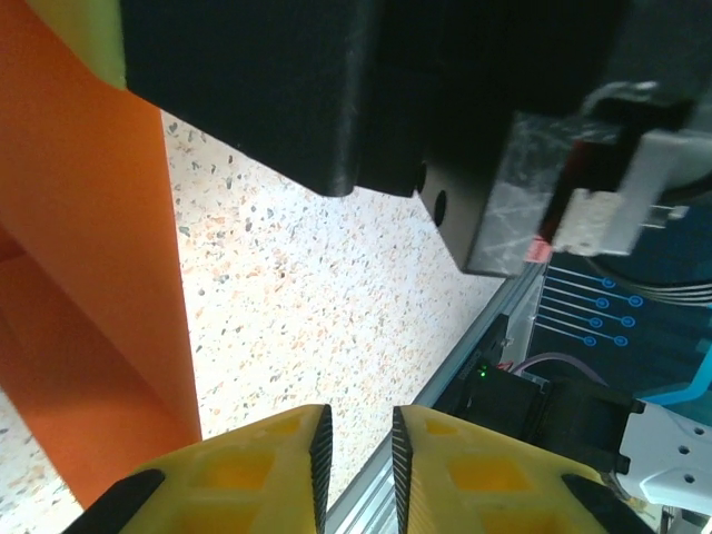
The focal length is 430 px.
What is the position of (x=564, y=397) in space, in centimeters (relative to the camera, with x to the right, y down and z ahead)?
(17.5, 11.0, 36.2)

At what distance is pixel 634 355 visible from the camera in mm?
649

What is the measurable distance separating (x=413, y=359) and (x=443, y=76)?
0.256 metres

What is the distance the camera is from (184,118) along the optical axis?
61 mm

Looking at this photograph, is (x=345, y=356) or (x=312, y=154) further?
(x=345, y=356)

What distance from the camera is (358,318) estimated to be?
0.721 ft

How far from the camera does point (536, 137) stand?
5.2 centimetres

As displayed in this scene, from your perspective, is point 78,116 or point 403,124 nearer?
point 403,124

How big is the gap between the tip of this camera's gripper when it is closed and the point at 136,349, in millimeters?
67

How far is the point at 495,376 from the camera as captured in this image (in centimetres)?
40.6

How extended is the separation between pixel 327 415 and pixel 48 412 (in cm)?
7.1

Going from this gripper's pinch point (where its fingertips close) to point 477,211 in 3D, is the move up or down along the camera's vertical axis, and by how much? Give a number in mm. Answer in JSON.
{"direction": "up", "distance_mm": 42}

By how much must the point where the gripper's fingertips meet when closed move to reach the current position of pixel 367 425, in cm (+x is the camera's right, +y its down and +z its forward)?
(0.6, 6.5, 17.6)

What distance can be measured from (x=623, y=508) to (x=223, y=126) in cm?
7.5

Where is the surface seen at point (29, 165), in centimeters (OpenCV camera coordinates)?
(-6.6, -2.0, 8.6)

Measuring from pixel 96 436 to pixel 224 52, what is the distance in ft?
0.356

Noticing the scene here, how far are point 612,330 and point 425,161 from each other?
0.697 m

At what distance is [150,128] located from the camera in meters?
0.104

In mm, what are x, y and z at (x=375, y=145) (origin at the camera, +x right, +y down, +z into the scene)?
(3, -19, 69)

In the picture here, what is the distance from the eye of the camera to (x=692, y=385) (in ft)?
1.986

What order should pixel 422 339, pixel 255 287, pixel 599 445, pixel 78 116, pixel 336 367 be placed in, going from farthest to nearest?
pixel 599 445 → pixel 422 339 → pixel 336 367 → pixel 255 287 → pixel 78 116

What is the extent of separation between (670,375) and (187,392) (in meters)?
0.725

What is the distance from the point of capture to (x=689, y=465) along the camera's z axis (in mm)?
298

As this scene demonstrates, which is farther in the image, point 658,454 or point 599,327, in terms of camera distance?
point 599,327

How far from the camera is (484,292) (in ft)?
1.339

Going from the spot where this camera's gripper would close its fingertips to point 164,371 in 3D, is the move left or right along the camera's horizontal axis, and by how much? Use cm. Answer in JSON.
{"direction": "left", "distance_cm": 5.8}

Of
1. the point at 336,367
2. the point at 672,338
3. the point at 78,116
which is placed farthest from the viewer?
the point at 672,338
